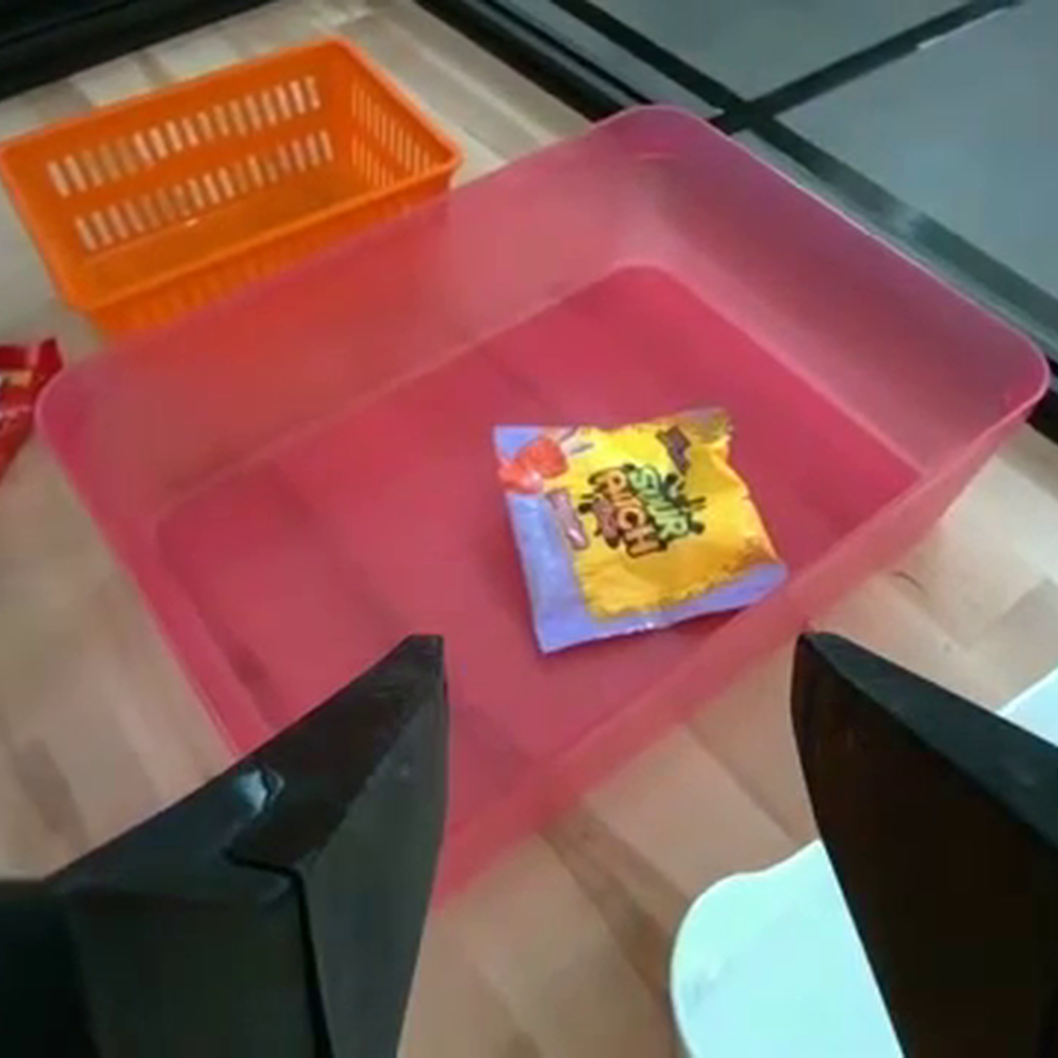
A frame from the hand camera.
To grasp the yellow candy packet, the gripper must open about 8 centimetres.
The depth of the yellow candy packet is 31 centimetres.
